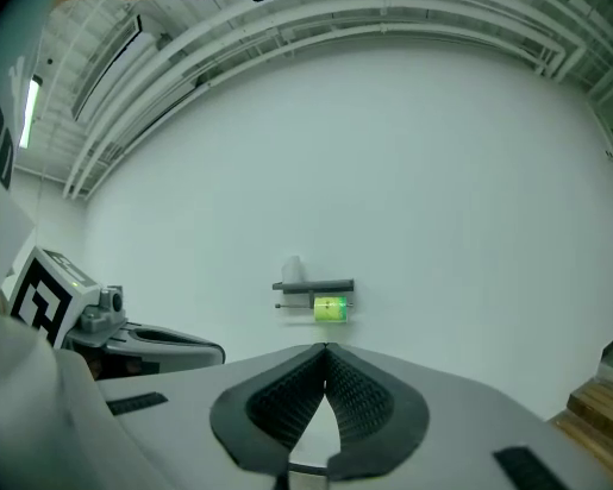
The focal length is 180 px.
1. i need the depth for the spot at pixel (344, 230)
68.2cm
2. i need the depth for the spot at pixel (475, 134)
55.3cm
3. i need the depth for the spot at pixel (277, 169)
81.2cm
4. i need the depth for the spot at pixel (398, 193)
63.8cm
